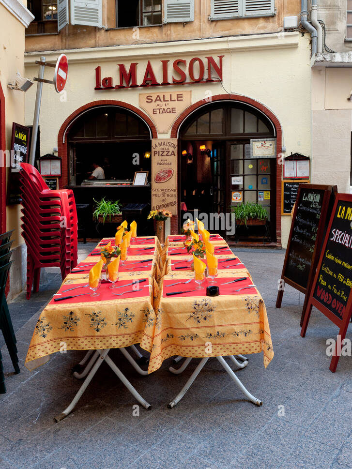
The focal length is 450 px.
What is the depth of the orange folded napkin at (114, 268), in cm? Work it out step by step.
Edge pixels: (116, 257), (113, 283)
Real size ~ 20.3 cm
Size in pixels = sqrt((116 - 113)**2 + (283 - 257)**2) = 26 px
Distance from the camera = focal length * real size / size in pixels = 450 * 20.3 / 26 = 351.3 cm
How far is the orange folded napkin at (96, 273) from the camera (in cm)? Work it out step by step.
Edge pixels: (100, 258), (94, 288)
Real size ~ 21.9 cm
Size in pixels = sqrt((100 - 94)**2 + (288 - 258)**2) = 31 px
Distance from the camera = focal length * real size / size in pixels = 450 * 21.9 / 31 = 317.9 cm
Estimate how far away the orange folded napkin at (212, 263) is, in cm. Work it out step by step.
Edge pixels: (208, 252), (209, 275)
Real size ~ 18.6 cm
Size in pixels = sqrt((209 - 208)**2 + (275 - 252)**2) = 23 px
Distance from the camera = focal length * real size / size in pixels = 450 * 18.6 / 23 = 363.9 cm
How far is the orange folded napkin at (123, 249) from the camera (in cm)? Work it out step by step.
Edge pixels: (123, 238), (123, 260)
Real size ~ 21.4 cm
Size in pixels = 260 - 238 = 22 px
Distance from the camera = focal length * real size / size in pixels = 450 * 21.4 / 22 = 437.7 cm
